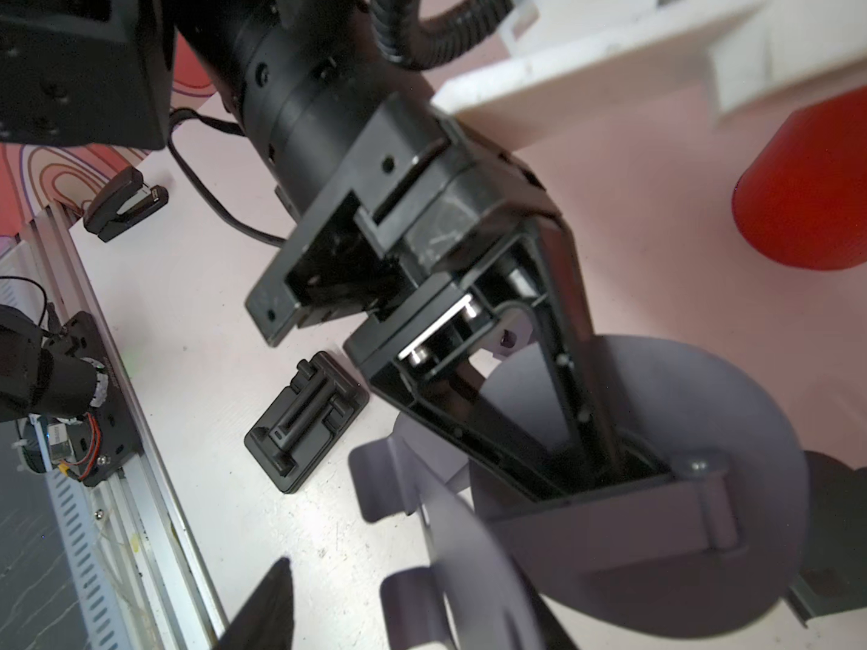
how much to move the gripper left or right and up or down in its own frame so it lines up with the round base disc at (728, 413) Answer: 3.2 in to the right, 1.2 in up
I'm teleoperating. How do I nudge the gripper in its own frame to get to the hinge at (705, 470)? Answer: 2.8 in to the right, 0.9 in up, 0.4 in forward
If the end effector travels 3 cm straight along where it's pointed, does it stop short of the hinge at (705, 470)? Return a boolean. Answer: false
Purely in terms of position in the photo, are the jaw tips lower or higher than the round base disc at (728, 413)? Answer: lower
